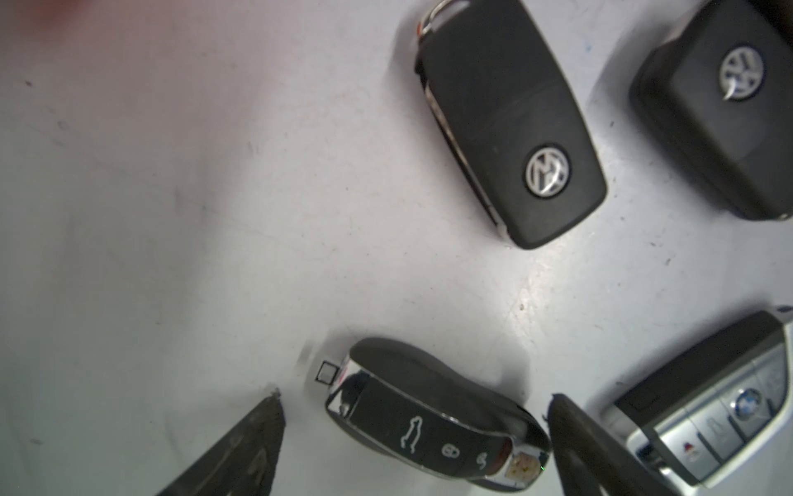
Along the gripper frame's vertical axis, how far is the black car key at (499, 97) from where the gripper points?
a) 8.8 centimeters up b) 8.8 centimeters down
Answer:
a
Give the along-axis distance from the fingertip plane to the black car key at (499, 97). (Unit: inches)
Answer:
0.7 inches
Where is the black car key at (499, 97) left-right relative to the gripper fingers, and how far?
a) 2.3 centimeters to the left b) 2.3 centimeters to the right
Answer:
b
